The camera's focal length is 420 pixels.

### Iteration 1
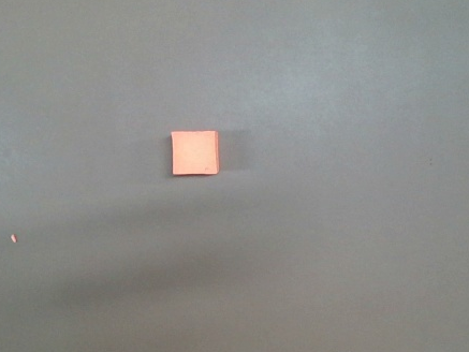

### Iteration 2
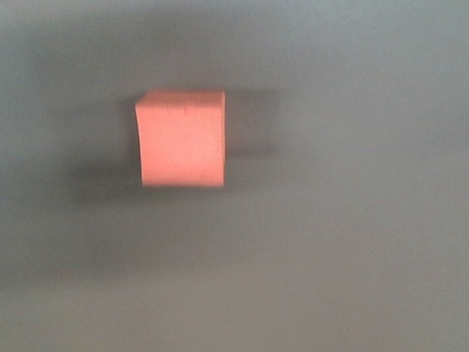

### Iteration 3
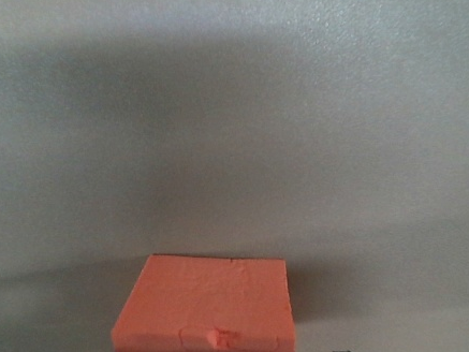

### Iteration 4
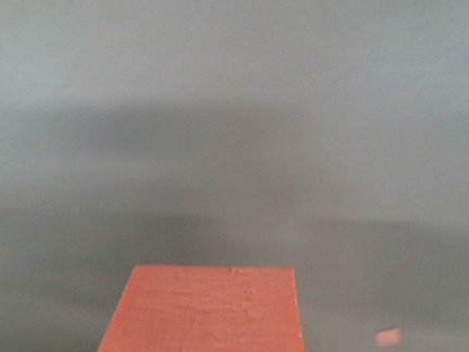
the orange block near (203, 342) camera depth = 12.4 cm
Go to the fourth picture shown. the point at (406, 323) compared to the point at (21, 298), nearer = the point at (406, 323)
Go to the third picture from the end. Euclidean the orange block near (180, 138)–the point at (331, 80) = 13.3 cm
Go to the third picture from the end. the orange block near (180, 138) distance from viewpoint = 31.6 cm
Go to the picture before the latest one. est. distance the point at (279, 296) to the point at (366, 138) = 7.2 cm
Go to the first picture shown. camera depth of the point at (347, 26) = 62.2 cm
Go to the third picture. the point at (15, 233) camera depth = 18.5 cm
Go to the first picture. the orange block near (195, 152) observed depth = 59.4 cm
